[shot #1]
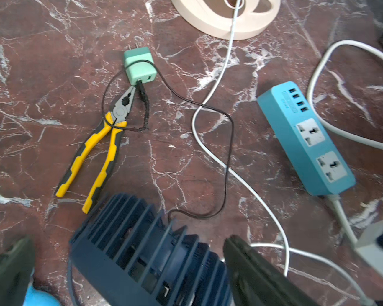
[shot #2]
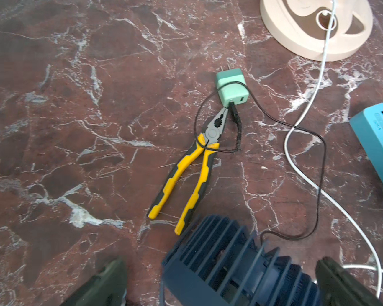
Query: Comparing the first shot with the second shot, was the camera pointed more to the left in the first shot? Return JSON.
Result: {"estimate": "no"}
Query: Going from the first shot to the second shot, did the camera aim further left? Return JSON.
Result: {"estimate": "yes"}
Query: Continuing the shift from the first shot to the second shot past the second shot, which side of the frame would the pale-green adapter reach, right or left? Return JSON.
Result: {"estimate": "right"}
